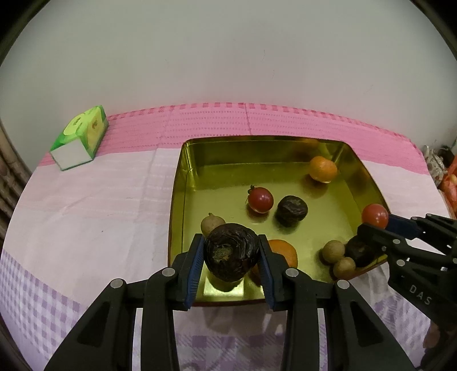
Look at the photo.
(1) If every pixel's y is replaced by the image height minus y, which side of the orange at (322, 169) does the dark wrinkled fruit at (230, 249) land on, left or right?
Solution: left
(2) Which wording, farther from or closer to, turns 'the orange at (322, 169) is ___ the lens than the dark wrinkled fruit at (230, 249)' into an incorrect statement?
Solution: closer to
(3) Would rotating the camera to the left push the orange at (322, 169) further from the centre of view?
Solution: yes
